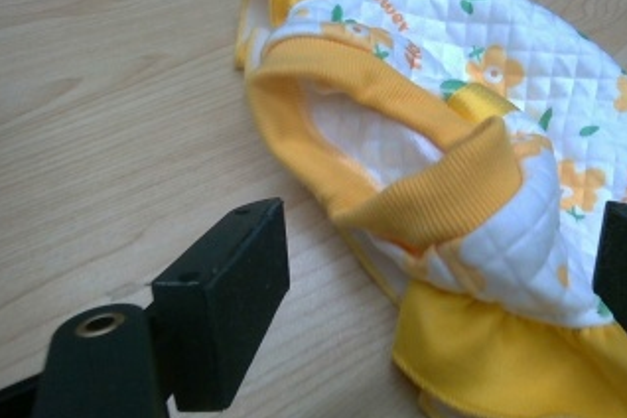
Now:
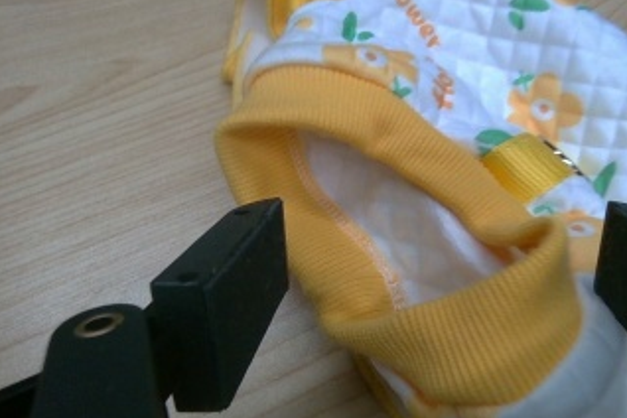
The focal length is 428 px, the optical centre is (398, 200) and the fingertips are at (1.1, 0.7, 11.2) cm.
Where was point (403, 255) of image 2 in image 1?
[390, 176]
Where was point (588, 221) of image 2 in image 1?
[529, 135]
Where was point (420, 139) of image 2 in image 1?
[398, 85]
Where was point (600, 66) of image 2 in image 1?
[533, 36]
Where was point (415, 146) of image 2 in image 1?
[394, 91]
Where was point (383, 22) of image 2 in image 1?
[363, 12]
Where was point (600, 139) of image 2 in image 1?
[539, 93]
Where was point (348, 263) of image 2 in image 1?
[348, 181]
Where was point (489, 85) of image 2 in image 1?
[450, 59]
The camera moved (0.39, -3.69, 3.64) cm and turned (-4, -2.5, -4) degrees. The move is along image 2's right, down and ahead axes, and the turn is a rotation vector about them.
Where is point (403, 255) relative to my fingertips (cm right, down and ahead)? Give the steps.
Same point in image 1: (390, 176)
Lens distortion: small
Without the rotation = (390, 176) rotated by (4, 2.5, 4) degrees = (411, 146)
Disparity in y = 146 - 255 = -109 px
Pixels from centre = 146 - 200 = -54 px
Depth = (focal length * move down - pixels from centre * move ahead) / disparity = (428 * (-3.69) - (-54) * 3.64) / (-109) = (-1579.32 - (-196.56)) / (-109) = -1382.76 / (-109) = 12.7 cm
Right of the camera = (x - centre x) * depth / focal length = (403 - 398) * 12.7 / 428 = 0.1 cm
Down from the camera = (y - centre y) * depth / focal length = (255 - 200) * 12.7 / 428 = 1.6 cm
Offset = (right, down, depth) - fingertips = (0.1, 1.6, 12.7) - (1.1, 0.7, 11.2) = (-1.0, 0.9, 1.5) cm
Between the fingers? maybe
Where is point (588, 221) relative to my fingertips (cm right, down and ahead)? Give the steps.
Same point in image 1: (529, 135)
Lens distortion: small
Without the rotation = (529, 135) rotated by (4, 2.5, 4) degrees = (557, 113)
Disparity in y = 113 - 221 = -108 px
Pixels from centre = 113 - 200 = -87 px
Depth = (focal length * move down - pixels from centre * move ahead) / disparity = (428 * (-3.69) - (-87) * 3.64) / (-108) = (-1579.32 - (-316.68)) / (-108) = -1262.64 / (-108) = 11.7 cm
Right of the camera = (x - centre x) * depth / focal length = (588 - 398) * 11.7 / 428 = 5.2 cm
Down from the camera = (y - centre y) * depth / focal length = (221 - 200) * 11.7 / 428 = 0.6 cm
Offset = (right, down, depth) - fingertips = (5.2, 0.6, 11.7) - (1.1, 0.7, 11.2) = (4.1, -0.1, 0.5) cm
Between the fingers? maybe
